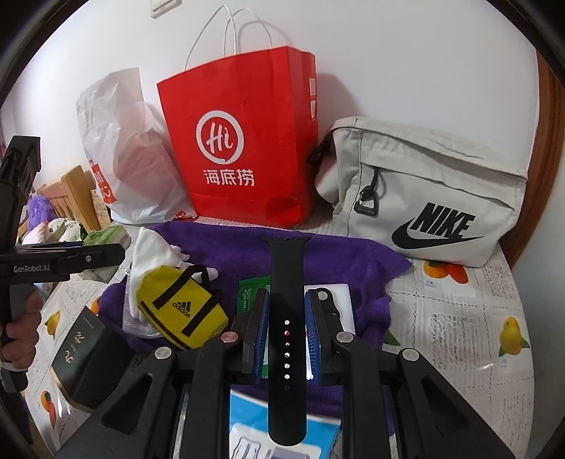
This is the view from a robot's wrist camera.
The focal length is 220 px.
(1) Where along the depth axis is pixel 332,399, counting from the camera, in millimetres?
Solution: about 144 millimetres
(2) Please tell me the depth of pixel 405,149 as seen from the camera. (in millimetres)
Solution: about 220 millimetres
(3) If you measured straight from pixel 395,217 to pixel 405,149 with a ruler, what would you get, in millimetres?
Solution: about 88 millimetres
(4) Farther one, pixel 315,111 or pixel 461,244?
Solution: pixel 315,111
